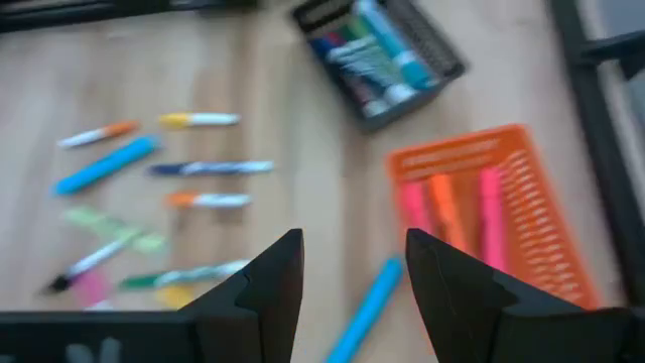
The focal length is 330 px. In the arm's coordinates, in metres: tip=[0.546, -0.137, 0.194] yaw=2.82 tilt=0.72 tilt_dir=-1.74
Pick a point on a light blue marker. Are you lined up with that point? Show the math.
Light blue marker: pixel (388, 277)
Spot straight below the gripper: (364, 277)
Offset right in the image ≈ 0.021 m
Offset up in the image ≈ -0.002 m
Image right, in the arm's axes = (cos(yaw), sin(yaw)) = (cos(2.82), sin(2.82)) = (-0.949, 0.316)
Image up, in the arm's axes = (-sin(yaw), cos(yaw)) = (-0.316, -0.949)
Move = offset right × image right + offset up × image up = 0.021 × (-0.949, 0.316) + (-0.002) × (-0.316, -0.949) = (-0.019, 0.009) m
Target = tip + move = (0.546, -0.137) + (-0.019, 0.009) = (0.527, -0.128) m
Distance to move = √((-0.019)² + 0.009²) = 0.021 m
Lined up (within 0.02 m)? 0.021 ≥ 0.02, so no
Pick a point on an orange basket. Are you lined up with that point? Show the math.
Orange basket: pixel (542, 262)
Spot straight below the gripper: (364, 277)
Offset right in the image ≈ 0.139 m
Offset up in the image ≈ 0.008 m
Image right, in the arm's axes = (cos(yaw), sin(yaw)) = (cos(2.82), sin(2.82)) = (-0.949, 0.316)
Image up, in the arm's axes = (-sin(yaw), cos(yaw)) = (-0.316, -0.949)
Move = offset right × image right + offset up × image up = 0.139 × (-0.949, 0.316) + 0.008 × (-0.316, -0.949) = (-0.134, 0.036) m
Target = tip + move = (0.546, -0.137) + (-0.134, 0.036) = (0.412, -0.101) m
Distance to move = √((-0.134)² + 0.036²) = 0.139 m
Lined up (within 0.02 m)? 0.139 ≥ 0.02, so no
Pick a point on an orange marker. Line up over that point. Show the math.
Orange marker: pixel (448, 218)
Spot straight below the gripper: (364, 277)
Offset right in the image ≈ 0.074 m
Offset up in the image ≈ 0.047 m
Image right, in the arm's axes = (cos(yaw), sin(yaw)) = (cos(2.82), sin(2.82)) = (-0.949, 0.316)
Image up, in the arm's axes = (-sin(yaw), cos(yaw)) = (-0.316, -0.949)
Move = offset right × image right + offset up × image up = 0.074 × (-0.949, 0.316) + 0.047 × (-0.316, -0.949) = (-0.085, -0.021) m
Target = tip + move = (0.546, -0.137) + (-0.085, -0.021) = (0.461, -0.158) m
Distance to move = √((-0.085)² + (-0.021)²) = 0.088 m
Lined up to begin with (within 0.02 m)? 0.088 ≥ 0.02, so no
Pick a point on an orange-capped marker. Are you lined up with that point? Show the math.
Orange-capped marker: pixel (117, 129)
Spot straight below the gripper: (364, 277)
Offset right in the image ≈ -0.274 m
Offset up in the image ≈ 0.163 m
Image right, in the arm's axes = (cos(yaw), sin(yaw)) = (cos(2.82), sin(2.82)) = (-0.949, 0.316)
Image up, in the arm's axes = (-sin(yaw), cos(yaw)) = (-0.316, -0.949)
Move = offset right × image right + offset up × image up = -0.274 × (-0.949, 0.316) + 0.163 × (-0.316, -0.949) = (0.209, -0.241) m
Target = tip + move = (0.546, -0.137) + (0.209, -0.241) = (0.755, -0.378) m
Distance to move = √(0.209² + (-0.241)²) = 0.319 m
Lined up (within 0.02 m)? 0.319 ≥ 0.02, so no
